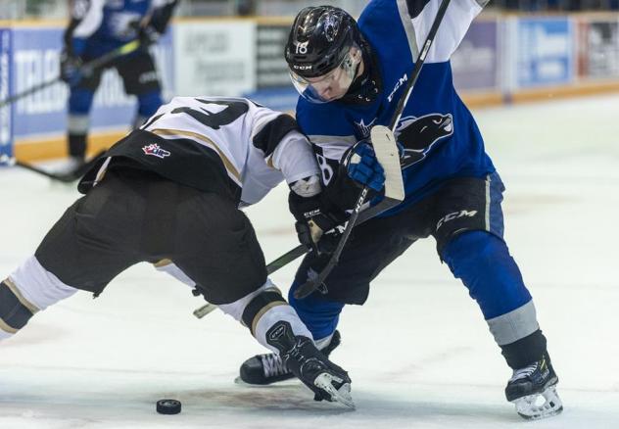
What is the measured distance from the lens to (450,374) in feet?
22.6

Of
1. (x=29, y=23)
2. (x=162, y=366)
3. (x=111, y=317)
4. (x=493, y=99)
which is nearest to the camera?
(x=162, y=366)

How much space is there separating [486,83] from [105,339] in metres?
17.4

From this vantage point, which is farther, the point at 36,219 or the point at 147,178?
the point at 36,219

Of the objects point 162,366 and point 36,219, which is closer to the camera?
point 162,366

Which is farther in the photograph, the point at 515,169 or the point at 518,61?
the point at 518,61

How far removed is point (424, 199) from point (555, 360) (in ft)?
3.45

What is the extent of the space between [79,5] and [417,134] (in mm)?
9257

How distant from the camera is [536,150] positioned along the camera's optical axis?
1828cm

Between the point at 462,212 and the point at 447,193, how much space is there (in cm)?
17

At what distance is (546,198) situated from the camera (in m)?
13.9

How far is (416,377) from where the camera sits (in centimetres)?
686

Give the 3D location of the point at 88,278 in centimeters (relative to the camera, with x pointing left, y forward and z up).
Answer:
(49, 592, -14)

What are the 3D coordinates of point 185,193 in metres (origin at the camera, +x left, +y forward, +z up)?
(0.27, 5.87, 0.05)

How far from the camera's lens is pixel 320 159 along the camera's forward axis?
6.11 m

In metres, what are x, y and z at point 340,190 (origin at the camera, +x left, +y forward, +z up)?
(-0.07, 6.01, 0.05)

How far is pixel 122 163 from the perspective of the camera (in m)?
5.89

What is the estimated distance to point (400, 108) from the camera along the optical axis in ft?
19.4

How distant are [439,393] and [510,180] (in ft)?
29.1

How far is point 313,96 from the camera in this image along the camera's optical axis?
600 cm

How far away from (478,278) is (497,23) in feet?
63.3

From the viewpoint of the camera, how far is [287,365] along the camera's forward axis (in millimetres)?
5883

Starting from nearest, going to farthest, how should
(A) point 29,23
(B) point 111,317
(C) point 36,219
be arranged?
(B) point 111,317, (C) point 36,219, (A) point 29,23
